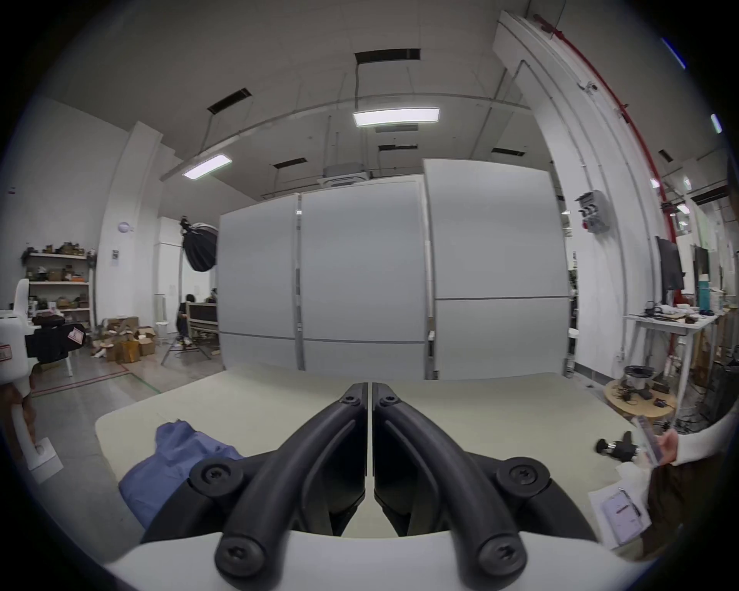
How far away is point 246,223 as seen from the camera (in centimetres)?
177.8

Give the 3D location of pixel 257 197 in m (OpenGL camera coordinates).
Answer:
(-4.912, 4.333, -8.212)

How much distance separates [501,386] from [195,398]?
4.826 feet

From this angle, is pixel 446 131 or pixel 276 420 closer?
pixel 276 420

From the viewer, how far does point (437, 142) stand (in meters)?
5.433

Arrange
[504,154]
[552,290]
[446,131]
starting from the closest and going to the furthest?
1. [552,290]
2. [446,131]
3. [504,154]

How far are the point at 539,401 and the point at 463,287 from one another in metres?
0.920

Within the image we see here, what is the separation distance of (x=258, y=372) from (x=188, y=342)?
11.532 feet

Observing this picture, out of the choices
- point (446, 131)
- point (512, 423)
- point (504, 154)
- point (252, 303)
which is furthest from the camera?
point (504, 154)

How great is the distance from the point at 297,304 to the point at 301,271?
262mm

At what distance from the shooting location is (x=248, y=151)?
516.1cm

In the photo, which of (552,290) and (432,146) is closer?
(552,290)

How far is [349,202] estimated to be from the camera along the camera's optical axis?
1607 mm

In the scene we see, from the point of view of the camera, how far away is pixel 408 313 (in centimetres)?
152.9

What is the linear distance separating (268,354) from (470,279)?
5.679ft

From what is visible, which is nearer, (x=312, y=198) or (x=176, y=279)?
(x=312, y=198)

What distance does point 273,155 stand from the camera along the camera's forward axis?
18.536ft

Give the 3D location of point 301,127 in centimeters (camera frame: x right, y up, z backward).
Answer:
(-184.0, 456.9, -461.1)

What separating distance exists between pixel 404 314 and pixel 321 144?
6343 mm

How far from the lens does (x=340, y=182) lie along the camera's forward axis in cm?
430.3

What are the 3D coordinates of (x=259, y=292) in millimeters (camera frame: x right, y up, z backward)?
(-950, 27, -1746)

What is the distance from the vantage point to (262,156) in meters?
5.586

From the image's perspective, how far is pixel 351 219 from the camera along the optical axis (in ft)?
5.260
